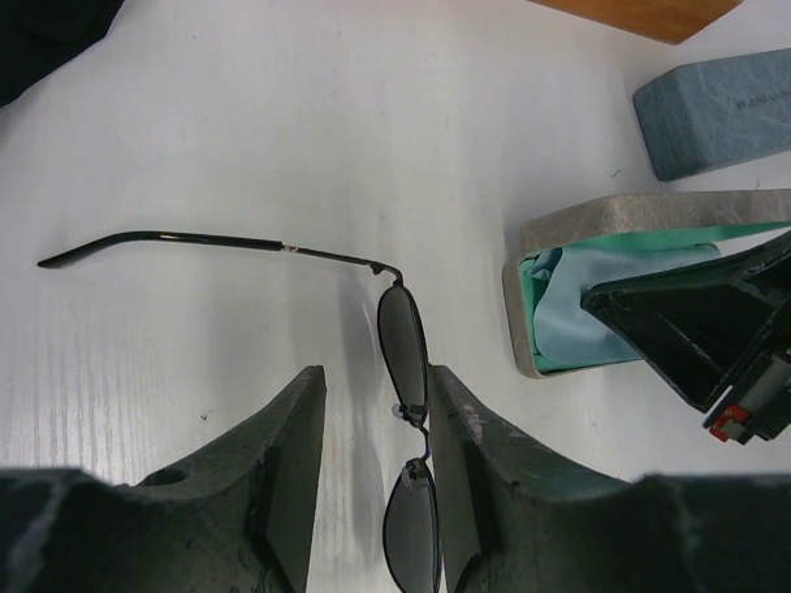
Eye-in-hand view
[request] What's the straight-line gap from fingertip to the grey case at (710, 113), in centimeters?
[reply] 29.9 centimeters.
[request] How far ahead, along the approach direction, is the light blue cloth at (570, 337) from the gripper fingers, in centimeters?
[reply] 8.9 centimeters.
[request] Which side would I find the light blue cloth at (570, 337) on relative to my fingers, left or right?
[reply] Right.
